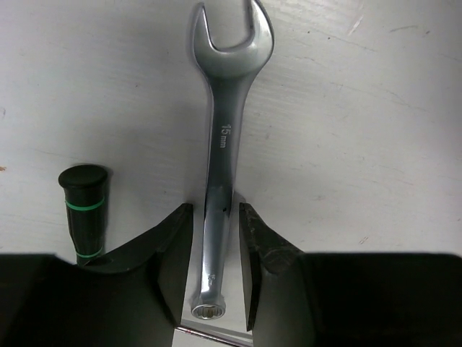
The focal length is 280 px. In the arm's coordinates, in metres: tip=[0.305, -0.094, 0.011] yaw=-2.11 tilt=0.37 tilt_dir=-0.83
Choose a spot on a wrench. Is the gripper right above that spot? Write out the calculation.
Wrench: pixel (229, 69)
Spot straight below the gripper: (215, 208)
Error right in the image ≈ 0.007 m
Error up in the image ≈ 0.070 m
Image right, in the arm's axes = (cos(yaw), sin(yaw)) = (cos(-2.11), sin(-2.11)) = (-0.513, -0.858)
Image up, in the arm's axes = (-sin(yaw), cos(yaw)) = (0.858, -0.513)
Move = error right × image right + error up × image up = 0.007 × (-0.513, -0.858) + 0.070 × (0.858, -0.513) = (0.056, -0.042) m
Target = tip + move = (0.305, -0.094) + (0.056, -0.042) = (0.361, -0.136) m
Distance to move = √(0.056² + (-0.042)²) = 0.070 m
Lined up (within 0.02 m)? 0.070 ≥ 0.02, so no
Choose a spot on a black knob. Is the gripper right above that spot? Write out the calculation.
Black knob: pixel (84, 182)
Spot straight below the gripper: (215, 208)
Error right in the image ≈ -0.056 m
Error up in the image ≈ 0.027 m
Image right, in the arm's axes = (cos(yaw), sin(yaw)) = (cos(-2.11), sin(-2.11)) = (-0.513, -0.858)
Image up, in the arm's axes = (-sin(yaw), cos(yaw)) = (0.858, -0.513)
Move = error right × image right + error up × image up = -0.056 × (-0.513, -0.858) + 0.027 × (0.858, -0.513) = (0.052, 0.034) m
Target = tip + move = (0.305, -0.094) + (0.052, 0.034) = (0.357, -0.060) m
Distance to move = √(0.052² + 0.034²) = 0.062 m
Lined up (within 0.02 m)? 0.062 ≥ 0.02, so no
